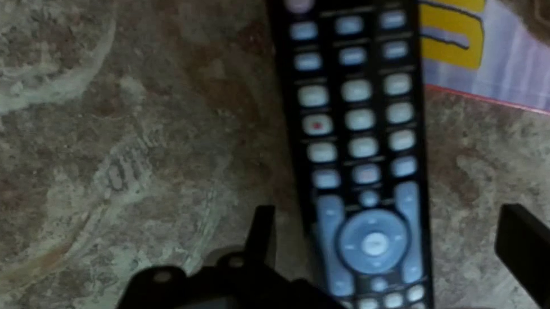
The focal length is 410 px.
farther from camera: the black remote control located at x=357, y=106 or the spot at pixel x=498, y=125? Answer: The spot at pixel x=498, y=125, it's more distant.
Please determine how far apart the stone-topped table located at x=135, y=173 and the spot at pixel x=120, y=193 are. Answer: Approximately 1.1 cm.
Estimate the distance between the camera and the stone-topped table located at x=135, y=173. Answer: Roughly 17.4 cm.
Depth estimate for the spot at pixel x=285, y=186, please. Answer: Depth: 17.2 cm.
Q: distance between the spot at pixel x=473, y=104 and the black remote control located at x=357, y=106? Answer: Somewhere around 5.7 cm.
